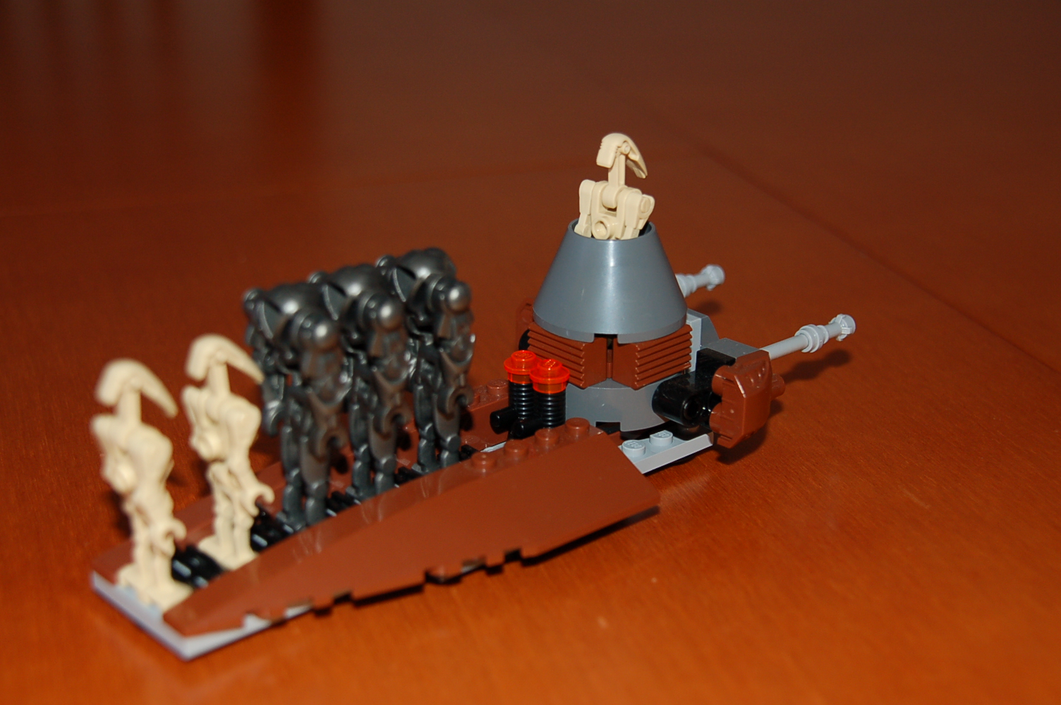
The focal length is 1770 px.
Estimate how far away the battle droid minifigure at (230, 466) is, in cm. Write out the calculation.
Opposite edges: (216, 335), (239, 567)
Actual size ≈ 4.1 cm
Size in pixels = √((239 − 216)² + (567 − 335)²) = 233 px
Depth = focal length × actual size ÷ size in pixels = 1770 × 4.1 ÷ 233 = 31.1 cm
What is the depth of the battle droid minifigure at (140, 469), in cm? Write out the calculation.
Opposite edges: (130, 358), (148, 603)
Actual size ≈ 4.1 cm
Size in pixels = √((148 − 130)² + (603 − 358)²) = 246 px
Depth = focal length × actual size ÷ size in pixels = 1770 × 4.1 ÷ 246 = 29.5 cm
